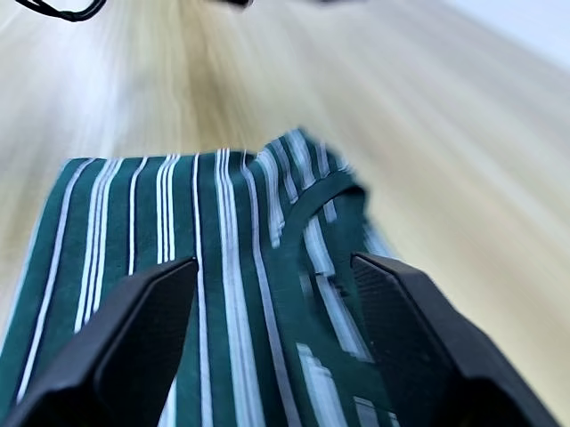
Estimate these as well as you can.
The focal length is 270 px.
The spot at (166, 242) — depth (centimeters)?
17.8 centimeters.

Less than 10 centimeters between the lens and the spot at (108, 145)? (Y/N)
N.

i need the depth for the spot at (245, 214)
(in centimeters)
19.1 centimeters.

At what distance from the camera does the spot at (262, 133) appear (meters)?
0.258 meters.

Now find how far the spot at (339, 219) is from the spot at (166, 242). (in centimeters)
12.1 centimeters.

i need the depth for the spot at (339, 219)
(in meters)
0.199 meters.

